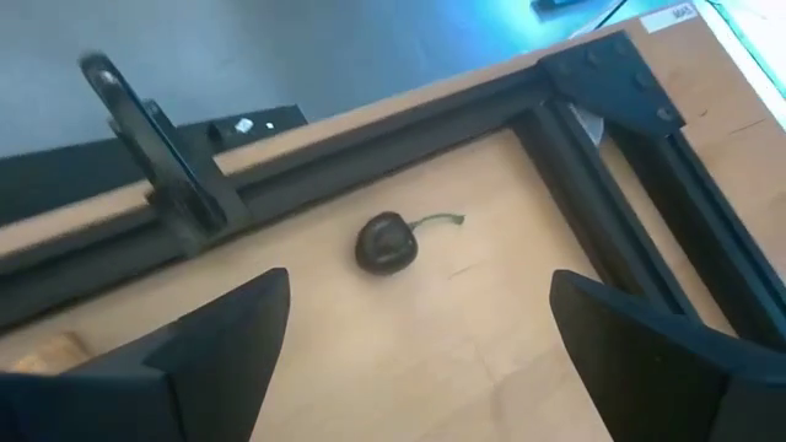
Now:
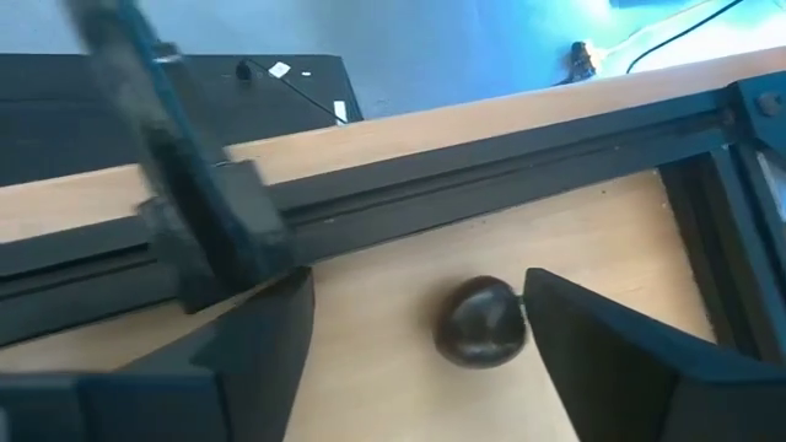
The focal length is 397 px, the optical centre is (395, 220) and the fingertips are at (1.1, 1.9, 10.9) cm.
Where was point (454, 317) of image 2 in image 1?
[364, 240]
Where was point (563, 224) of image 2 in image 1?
[449, 174]
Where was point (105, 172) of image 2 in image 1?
[118, 193]
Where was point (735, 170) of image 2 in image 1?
[553, 117]
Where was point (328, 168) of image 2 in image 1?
[263, 159]
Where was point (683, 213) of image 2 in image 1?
[533, 153]
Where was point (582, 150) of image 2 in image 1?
[441, 121]
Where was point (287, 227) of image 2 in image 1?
[244, 200]
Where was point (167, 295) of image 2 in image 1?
[176, 253]
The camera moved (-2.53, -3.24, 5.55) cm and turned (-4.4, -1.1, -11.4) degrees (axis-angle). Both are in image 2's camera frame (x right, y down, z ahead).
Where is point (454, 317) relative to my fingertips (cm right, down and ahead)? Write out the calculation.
In image 1: (364, 240)
Lens distortion: small
With the camera's turn undone = (364, 240) rotated by (4.4, 1.1, 11.4) degrees = (371, 204)
Parallax in y = 204 - 317 = -113 px
Pixels from centre = 204 - 220 = -16 px
Depth = (focal length · move down - pixels from centre · move ahead) / parallax = (397 · (-3.24) - (-16) · 5.55) / (-113) = (-1286.28 - (-88.8)) / (-113) = -1197.48 / (-113) = 10.6 cm
Right of the camera = (x - centre x) · depth / focal length = (454 - 395) · 10.6 / 397 = 1.6 cm
Down from the camera = (y - centre y) · depth / focal length = (317 - 220) · 10.6 / 397 = 2.6 cm
Offset = (right, down, depth) - fingertips = (1.6, 2.6, 10.6) - (1.1, 1.9, 10.9) = (0.5, 0.7, -0.3) cm
Between the fingers? yes
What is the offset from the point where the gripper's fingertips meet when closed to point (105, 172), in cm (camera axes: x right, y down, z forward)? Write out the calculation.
In image 1: (118, 193)
Lens distortion: small
With the camera's turn undone = (118, 193) rotated by (4.4, 1.1, 11.4) degrees = (139, 109)
Parallax in y = 109 - 172 = -63 px
Pixels from centre = 109 - 220 = -111 px
Depth = (focal length · move down - pixels from centre · move ahead) / parallax = (397 · (-3.24) - (-111) · 5.55) / (-63) = (-1286.28 - (-616.05)) / (-63) = -670.23 / (-63) = 10.6 cm
Right of the camera ≈ -7.9 cm
Down from the camera ≈ -1.3 cm
Offset = (right, down, depth) - fingertips = (-7.9, -1.3, 10.6) - (1.1, 1.9, 10.9) = (-9.0, -3.2, -0.3) cm
Between the fingers? no
